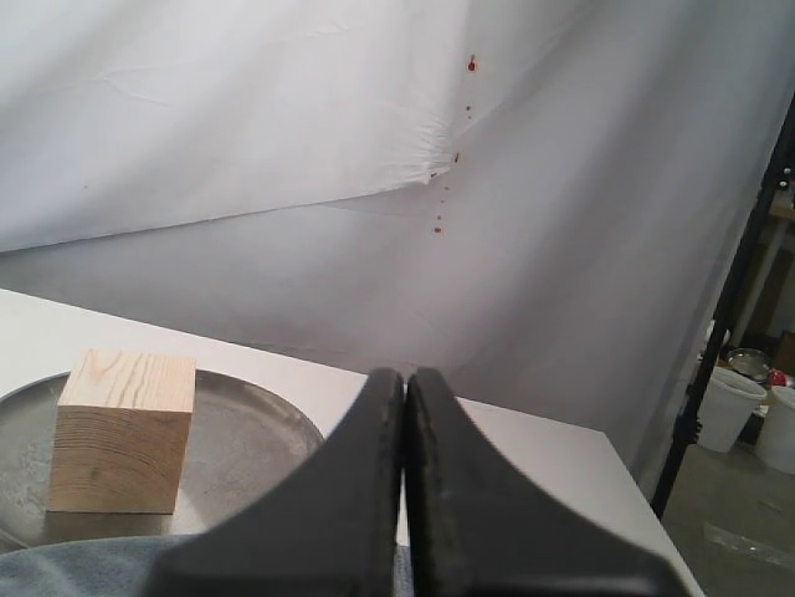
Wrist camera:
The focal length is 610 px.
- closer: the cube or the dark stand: the cube
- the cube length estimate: 0.111 metres
